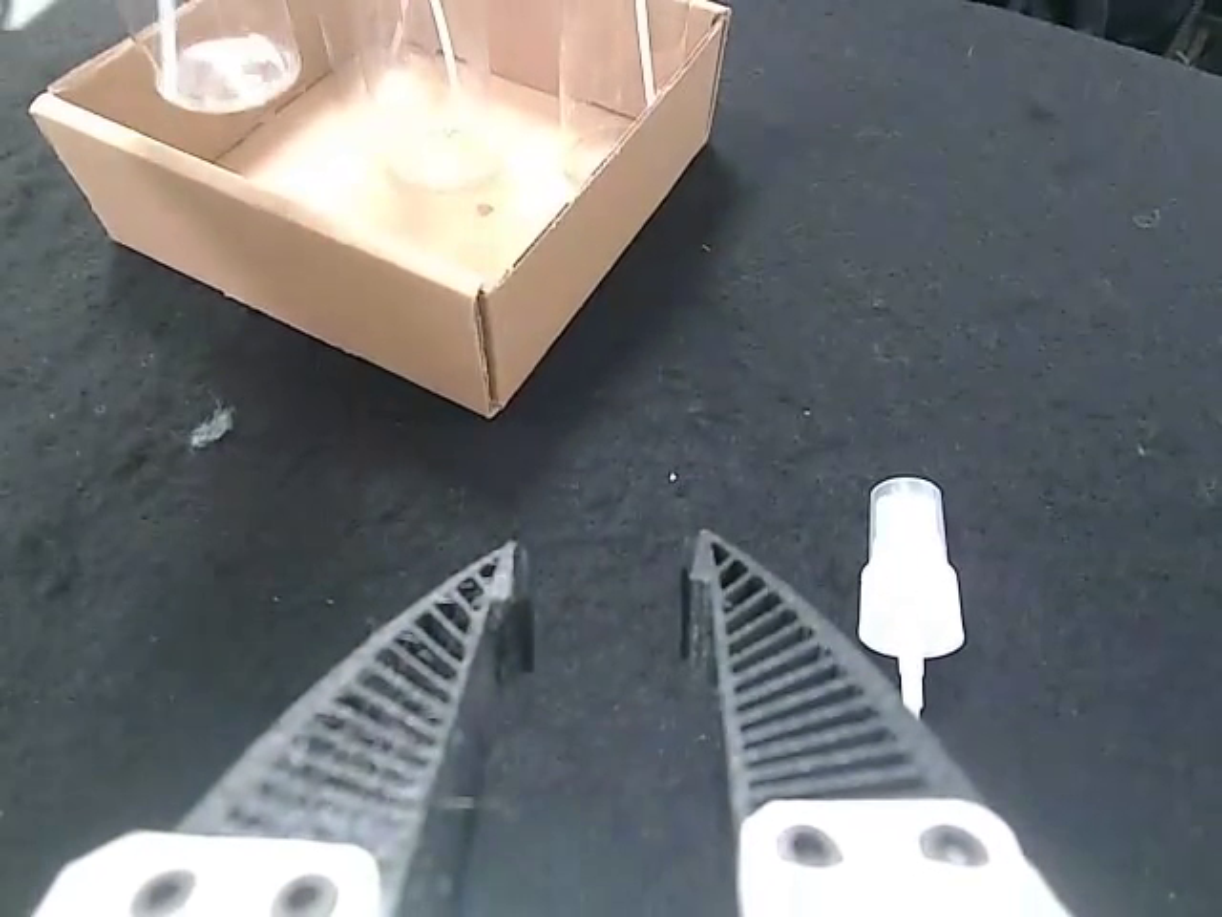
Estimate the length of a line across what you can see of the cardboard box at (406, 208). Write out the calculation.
Actual size ≈ 18.0 cm
Opposite edges: (92, 208), (655, 208)
Size in the image = 655 − 92 = 563 px
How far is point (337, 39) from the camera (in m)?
0.323
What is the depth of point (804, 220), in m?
0.298
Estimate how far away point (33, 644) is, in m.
0.211
